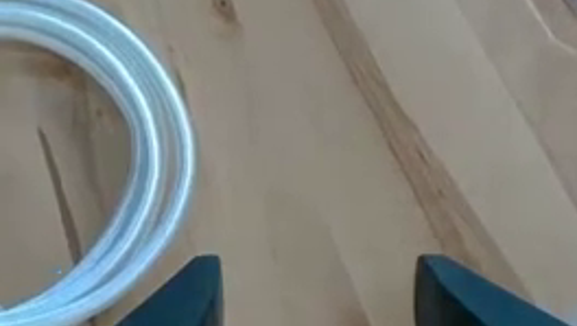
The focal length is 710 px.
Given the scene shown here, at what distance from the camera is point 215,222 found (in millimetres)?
252

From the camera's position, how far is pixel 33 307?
0.217 meters

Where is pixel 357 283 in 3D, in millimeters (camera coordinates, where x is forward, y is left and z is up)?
(245, -23, -41)

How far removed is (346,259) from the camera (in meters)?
0.248

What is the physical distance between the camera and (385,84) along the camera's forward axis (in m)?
0.280

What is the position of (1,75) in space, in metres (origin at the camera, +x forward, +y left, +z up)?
(0.272, 0.111, 0.034)

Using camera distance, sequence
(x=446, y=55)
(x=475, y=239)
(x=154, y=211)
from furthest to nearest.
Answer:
(x=446, y=55)
(x=475, y=239)
(x=154, y=211)

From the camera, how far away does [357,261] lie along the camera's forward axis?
0.249 metres

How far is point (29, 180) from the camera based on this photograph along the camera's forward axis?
0.833 ft

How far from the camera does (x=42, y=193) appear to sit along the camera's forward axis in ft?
0.827

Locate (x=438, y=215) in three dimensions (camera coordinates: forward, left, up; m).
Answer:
(0.258, -0.054, -0.019)

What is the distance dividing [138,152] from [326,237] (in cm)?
7.2

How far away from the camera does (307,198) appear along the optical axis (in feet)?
0.846

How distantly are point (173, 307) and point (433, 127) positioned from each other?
0.661ft

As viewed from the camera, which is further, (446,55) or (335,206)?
(446,55)

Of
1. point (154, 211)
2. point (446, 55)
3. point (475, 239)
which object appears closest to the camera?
point (154, 211)

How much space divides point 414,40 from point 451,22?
0.018 m

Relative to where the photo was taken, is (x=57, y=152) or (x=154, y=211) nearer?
(x=154, y=211)

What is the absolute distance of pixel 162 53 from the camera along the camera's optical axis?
281 millimetres

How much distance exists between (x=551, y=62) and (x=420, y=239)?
97mm

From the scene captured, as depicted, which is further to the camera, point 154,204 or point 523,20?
point 523,20

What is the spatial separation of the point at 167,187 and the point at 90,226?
3.2 centimetres

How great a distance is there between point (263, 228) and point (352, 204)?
34mm
